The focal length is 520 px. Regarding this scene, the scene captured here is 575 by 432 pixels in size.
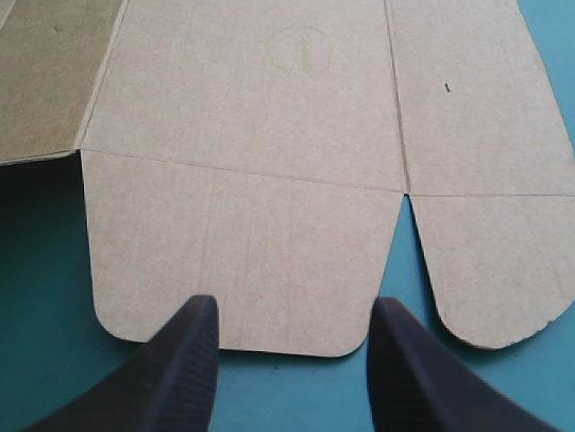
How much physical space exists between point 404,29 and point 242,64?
12.7 cm

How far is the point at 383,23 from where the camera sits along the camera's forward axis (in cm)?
38.1

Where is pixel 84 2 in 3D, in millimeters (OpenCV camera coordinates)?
(-142, -149, 365)

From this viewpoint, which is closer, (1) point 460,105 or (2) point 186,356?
(2) point 186,356

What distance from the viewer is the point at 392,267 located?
0.27 metres

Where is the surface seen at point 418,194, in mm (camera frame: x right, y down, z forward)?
(74, -12, 297)

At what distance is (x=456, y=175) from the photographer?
30.5cm

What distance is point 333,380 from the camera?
0.24 metres

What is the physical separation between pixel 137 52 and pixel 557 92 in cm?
27.7

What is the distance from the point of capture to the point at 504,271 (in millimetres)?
270

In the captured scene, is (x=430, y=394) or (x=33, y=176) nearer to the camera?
(x=430, y=394)

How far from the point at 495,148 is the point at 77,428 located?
0.30 meters

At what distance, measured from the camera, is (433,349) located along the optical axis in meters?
0.10

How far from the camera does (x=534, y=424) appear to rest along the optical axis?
7.4 cm

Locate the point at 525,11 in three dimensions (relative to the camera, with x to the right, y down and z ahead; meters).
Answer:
(0.182, -0.157, 0.399)

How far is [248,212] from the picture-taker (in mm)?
279

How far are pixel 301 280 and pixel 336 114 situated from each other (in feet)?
0.39

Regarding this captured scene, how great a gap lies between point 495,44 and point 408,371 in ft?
1.13

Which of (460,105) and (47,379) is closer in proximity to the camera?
(47,379)

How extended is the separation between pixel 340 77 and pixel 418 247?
0.13 m

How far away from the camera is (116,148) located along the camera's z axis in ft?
0.94

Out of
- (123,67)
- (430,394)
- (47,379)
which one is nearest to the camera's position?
(430,394)

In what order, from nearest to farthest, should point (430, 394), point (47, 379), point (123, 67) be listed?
point (430, 394)
point (47, 379)
point (123, 67)
